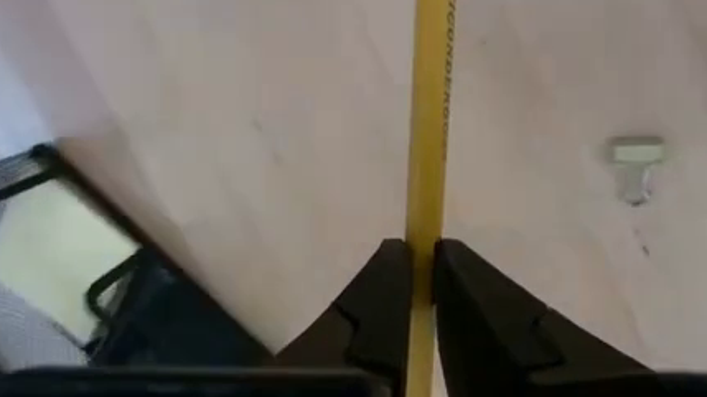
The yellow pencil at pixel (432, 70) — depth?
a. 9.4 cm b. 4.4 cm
a
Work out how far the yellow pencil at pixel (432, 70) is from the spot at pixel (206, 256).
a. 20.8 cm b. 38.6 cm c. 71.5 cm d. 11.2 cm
a
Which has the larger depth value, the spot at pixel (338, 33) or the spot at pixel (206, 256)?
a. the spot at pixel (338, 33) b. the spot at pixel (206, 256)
b
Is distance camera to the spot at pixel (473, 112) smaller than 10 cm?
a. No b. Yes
a
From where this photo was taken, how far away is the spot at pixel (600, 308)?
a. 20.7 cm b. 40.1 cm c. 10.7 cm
a
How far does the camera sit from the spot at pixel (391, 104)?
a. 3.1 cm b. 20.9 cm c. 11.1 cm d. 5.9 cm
b
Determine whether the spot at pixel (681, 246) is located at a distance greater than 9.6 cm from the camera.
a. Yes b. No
a
